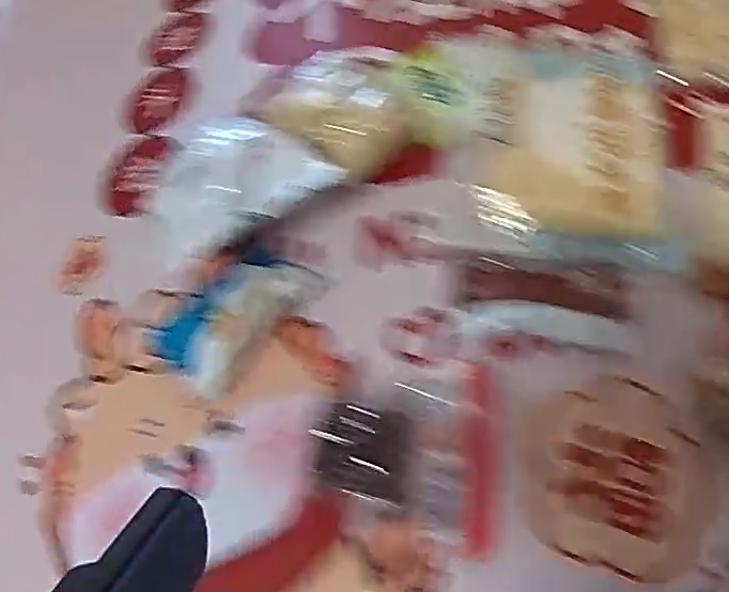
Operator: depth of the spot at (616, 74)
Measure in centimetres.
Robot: 33.8
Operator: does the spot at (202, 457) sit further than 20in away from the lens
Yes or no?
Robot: No.
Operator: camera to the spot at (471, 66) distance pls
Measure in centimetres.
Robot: 33.7
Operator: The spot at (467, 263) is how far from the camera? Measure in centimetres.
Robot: 30.9
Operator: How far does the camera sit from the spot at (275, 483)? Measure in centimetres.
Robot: 29.3
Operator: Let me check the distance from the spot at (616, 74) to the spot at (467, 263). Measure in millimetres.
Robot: 146
